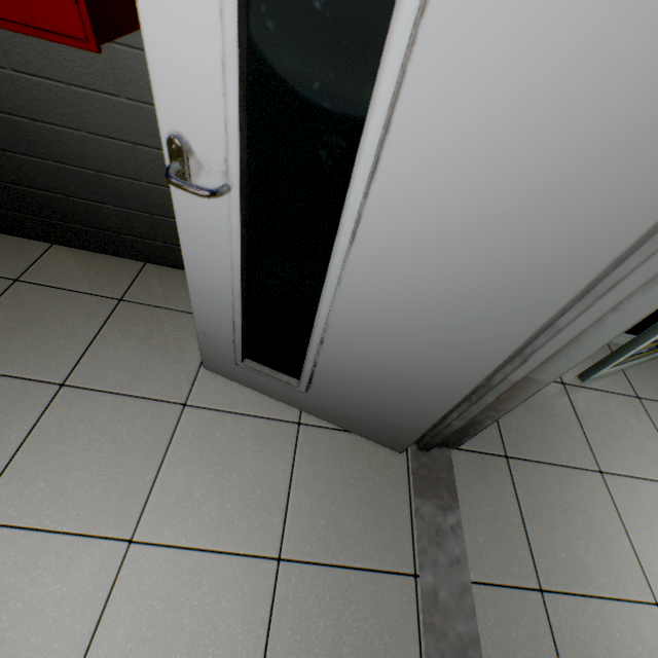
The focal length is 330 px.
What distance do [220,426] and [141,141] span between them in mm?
1235

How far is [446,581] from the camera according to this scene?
120 centimetres

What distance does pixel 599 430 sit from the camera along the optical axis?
1.78 metres

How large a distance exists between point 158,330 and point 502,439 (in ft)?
5.83

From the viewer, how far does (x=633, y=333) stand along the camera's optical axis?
2.22 m

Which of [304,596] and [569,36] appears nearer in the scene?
[569,36]

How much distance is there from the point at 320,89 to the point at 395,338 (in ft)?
2.05

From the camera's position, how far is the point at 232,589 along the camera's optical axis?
1076 millimetres

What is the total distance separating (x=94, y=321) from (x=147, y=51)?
4.36 feet

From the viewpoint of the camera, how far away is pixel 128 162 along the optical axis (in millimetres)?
1444

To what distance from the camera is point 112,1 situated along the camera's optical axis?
0.93 m

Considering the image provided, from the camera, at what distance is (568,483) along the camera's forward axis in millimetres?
1545

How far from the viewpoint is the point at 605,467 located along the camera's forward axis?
164 cm

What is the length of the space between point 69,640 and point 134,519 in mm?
310

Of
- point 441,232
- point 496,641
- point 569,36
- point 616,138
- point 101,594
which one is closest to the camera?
point 569,36

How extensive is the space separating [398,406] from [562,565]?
96 centimetres

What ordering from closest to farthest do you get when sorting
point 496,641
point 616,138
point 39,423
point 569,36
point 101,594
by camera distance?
point 569,36
point 616,138
point 101,594
point 496,641
point 39,423

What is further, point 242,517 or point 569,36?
point 242,517

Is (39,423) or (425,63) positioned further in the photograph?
(39,423)

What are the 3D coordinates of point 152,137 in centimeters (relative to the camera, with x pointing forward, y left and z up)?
(135, 72, 79)

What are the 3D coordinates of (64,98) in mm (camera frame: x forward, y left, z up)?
(1270, 1022, 891)

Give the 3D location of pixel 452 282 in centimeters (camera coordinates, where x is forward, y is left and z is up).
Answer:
(76, -29, 11)

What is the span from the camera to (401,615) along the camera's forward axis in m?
1.12
